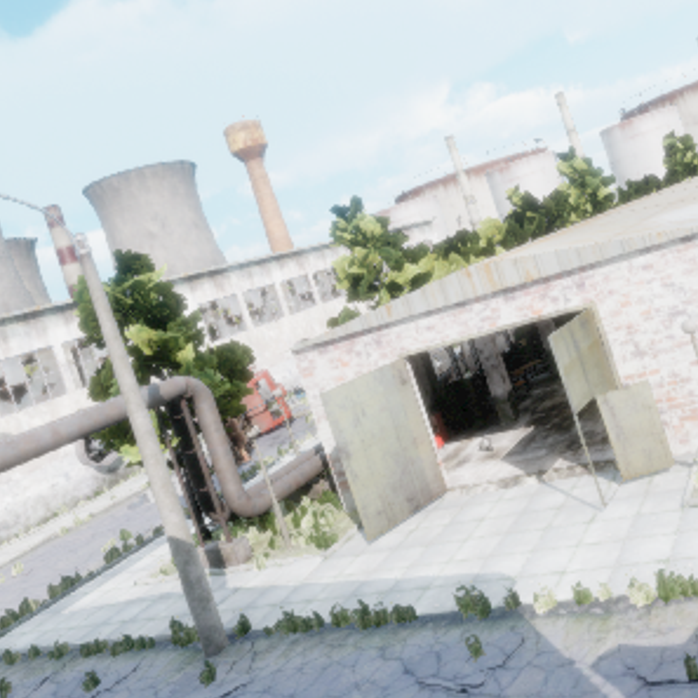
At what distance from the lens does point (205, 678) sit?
1563 centimetres

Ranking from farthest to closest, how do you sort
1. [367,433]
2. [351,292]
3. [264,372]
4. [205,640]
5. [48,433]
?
[264,372]
[351,292]
[367,433]
[48,433]
[205,640]

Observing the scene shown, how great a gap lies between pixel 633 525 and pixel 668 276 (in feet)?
18.5

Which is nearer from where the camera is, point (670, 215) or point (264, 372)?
point (670, 215)

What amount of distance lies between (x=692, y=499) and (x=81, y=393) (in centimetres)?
3445

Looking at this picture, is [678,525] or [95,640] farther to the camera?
[95,640]

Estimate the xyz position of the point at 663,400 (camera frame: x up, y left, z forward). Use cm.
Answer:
(-123, -750, 1715)

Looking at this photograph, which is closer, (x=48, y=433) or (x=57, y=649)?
(x=48, y=433)

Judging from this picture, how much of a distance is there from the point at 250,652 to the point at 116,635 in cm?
570

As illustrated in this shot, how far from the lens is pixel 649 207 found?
87.2ft

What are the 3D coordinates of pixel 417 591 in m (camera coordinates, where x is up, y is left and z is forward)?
(-4.81, -1.51, 15.92)

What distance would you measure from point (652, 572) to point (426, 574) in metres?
5.16

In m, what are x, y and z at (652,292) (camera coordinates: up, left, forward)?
(1.30, -7.10, 16.63)

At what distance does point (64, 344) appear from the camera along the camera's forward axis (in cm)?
4534

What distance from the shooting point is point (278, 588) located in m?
19.2

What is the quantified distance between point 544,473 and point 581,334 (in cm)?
436

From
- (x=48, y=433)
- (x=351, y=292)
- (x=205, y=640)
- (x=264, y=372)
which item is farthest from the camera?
(x=264, y=372)

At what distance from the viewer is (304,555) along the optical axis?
2027 cm

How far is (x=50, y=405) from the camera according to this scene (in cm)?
4096

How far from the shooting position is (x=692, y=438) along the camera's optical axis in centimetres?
1702

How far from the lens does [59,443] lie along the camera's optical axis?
1866cm

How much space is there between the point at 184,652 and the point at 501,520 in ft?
23.9

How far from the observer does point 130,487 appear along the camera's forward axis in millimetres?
41217
